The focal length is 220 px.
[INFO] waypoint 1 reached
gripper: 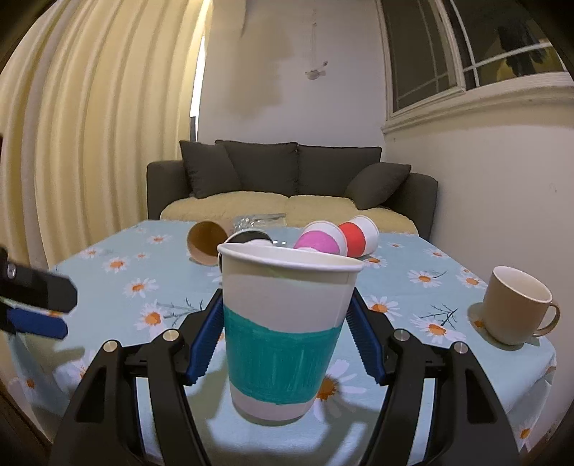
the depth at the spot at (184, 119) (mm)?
1373 millimetres
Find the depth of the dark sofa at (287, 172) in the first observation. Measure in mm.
1299 millimetres
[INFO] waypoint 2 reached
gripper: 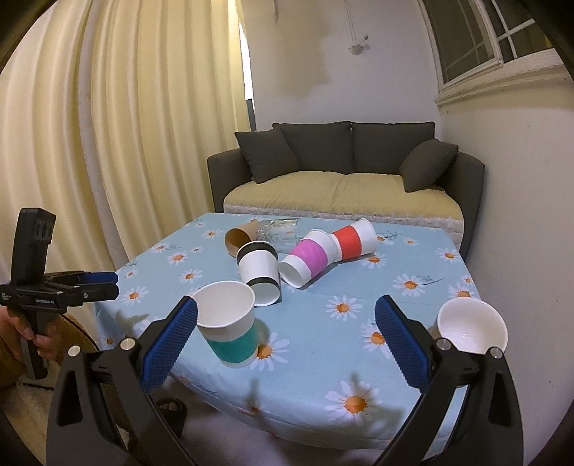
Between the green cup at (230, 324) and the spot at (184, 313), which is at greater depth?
the green cup at (230, 324)
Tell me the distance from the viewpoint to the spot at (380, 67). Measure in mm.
1022 millimetres
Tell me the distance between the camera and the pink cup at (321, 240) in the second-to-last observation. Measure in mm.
275 millimetres
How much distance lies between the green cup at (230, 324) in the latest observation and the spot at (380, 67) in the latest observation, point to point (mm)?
1622 millimetres
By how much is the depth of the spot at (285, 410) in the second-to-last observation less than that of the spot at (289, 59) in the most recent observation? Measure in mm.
1132 millimetres
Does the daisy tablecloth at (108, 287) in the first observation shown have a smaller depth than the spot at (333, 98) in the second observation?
yes
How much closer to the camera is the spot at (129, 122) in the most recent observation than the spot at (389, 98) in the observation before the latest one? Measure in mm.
451 millimetres
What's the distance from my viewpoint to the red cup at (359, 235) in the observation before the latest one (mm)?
338 millimetres
